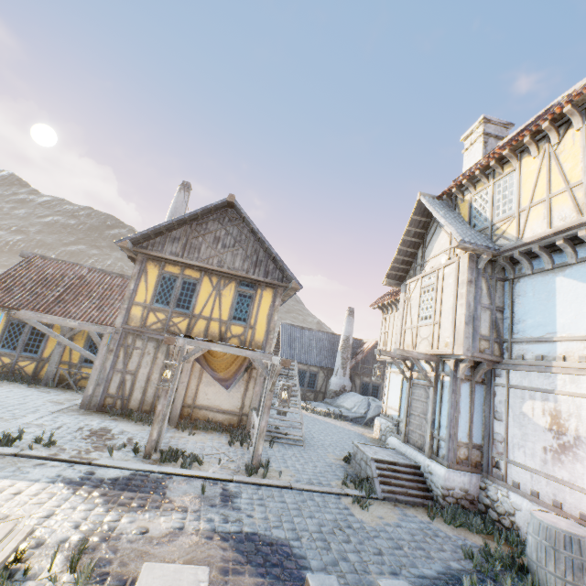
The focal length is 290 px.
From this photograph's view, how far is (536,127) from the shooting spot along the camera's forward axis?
24.7ft

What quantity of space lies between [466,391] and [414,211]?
6.76 m

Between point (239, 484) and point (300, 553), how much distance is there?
96.7 inches

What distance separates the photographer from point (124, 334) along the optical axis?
1091 centimetres

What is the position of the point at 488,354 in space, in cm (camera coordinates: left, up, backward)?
(-532, -168, -797)

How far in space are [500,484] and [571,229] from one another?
249 inches

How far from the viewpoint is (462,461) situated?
311 inches

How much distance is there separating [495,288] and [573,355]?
8.37ft

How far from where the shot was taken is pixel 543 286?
7422 millimetres

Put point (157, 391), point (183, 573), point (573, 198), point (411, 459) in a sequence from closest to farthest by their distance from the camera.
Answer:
1. point (183, 573)
2. point (573, 198)
3. point (411, 459)
4. point (157, 391)

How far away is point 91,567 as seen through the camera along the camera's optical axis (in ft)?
11.5

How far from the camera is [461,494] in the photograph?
7551 mm

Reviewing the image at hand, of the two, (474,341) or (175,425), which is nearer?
(474,341)

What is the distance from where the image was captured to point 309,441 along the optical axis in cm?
1179

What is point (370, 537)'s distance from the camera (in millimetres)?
5660

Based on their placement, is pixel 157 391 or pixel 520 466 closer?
pixel 520 466

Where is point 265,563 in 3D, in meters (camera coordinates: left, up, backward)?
(0.40, -4.04, -4.38)

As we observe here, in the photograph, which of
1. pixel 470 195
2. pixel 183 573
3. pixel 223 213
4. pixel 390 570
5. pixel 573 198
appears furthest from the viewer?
pixel 223 213

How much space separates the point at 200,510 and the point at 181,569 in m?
2.23

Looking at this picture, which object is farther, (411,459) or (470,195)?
(470,195)

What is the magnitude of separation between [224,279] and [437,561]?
10224mm

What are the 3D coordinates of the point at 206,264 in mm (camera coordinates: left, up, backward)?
(3479, 1160, -11781)

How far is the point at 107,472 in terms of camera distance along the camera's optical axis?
6.19 meters
